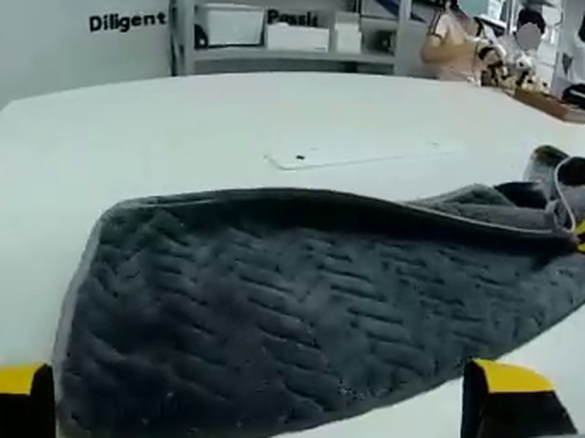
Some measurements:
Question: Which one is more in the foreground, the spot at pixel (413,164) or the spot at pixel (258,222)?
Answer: spot at pixel (258,222)

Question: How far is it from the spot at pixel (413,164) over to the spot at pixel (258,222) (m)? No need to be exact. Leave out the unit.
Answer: 0.26

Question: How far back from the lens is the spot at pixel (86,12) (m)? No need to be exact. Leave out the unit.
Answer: 1.80

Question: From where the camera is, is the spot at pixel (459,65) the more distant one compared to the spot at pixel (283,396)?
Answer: Yes.

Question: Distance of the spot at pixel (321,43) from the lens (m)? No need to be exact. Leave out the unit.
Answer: 2.32

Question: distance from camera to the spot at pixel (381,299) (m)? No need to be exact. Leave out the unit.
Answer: 0.20

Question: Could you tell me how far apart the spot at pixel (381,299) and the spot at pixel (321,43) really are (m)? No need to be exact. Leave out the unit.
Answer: 2.48

